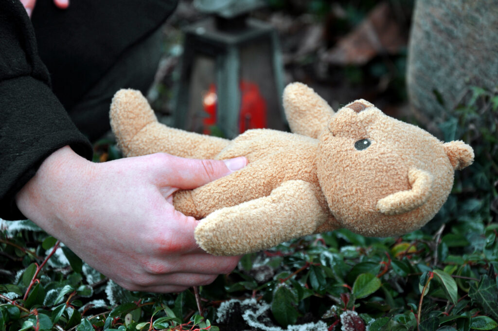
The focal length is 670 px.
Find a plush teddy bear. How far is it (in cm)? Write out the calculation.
Position in the image: (304, 172)
Opposite edges: (122, 150), (471, 162)
Apparent span = √((471 − 122)² + (162 − 150)²) = 349 px
Actual span ≈ 24.0 cm
Distance from the camera = focal length × actual span ÷ apparent span = 670 × 24.0 ÷ 349 = 46.1 cm
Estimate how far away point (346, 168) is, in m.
0.45
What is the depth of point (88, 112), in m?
0.72
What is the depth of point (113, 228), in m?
0.47
